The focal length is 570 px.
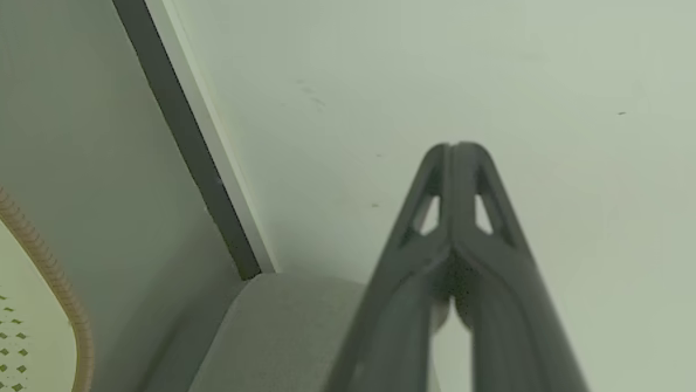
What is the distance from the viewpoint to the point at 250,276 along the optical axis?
0.962 meters

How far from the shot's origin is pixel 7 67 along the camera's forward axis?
2.027 ft

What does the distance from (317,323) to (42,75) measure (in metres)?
0.425

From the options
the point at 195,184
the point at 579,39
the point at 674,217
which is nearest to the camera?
the point at 579,39

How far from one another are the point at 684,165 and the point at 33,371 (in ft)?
2.347

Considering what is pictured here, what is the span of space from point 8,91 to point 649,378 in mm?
942

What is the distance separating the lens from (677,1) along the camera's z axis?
55.3 cm

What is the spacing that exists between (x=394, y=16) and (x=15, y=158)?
0.420m

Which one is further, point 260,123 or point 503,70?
point 260,123

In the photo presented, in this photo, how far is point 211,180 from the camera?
0.849 metres

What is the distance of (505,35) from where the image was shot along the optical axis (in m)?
0.625

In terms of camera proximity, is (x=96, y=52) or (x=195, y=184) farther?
(x=195, y=184)

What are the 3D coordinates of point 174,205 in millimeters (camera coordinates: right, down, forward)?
(-238, 11, 861)

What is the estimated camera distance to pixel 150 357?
31.54 inches

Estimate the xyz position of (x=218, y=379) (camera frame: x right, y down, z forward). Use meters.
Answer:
(-0.146, 0.213, 0.720)

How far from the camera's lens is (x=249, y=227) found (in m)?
0.892

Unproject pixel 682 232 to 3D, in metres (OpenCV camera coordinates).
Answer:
(0.461, 0.054, 0.725)

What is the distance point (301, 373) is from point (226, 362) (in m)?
0.098

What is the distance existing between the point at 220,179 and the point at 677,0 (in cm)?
63.5

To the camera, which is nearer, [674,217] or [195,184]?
[674,217]

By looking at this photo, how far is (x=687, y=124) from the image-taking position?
63.4 centimetres

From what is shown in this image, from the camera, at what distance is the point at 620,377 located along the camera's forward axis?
0.889 m

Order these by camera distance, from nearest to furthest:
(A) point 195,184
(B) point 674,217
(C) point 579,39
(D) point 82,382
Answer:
(D) point 82,382, (C) point 579,39, (B) point 674,217, (A) point 195,184
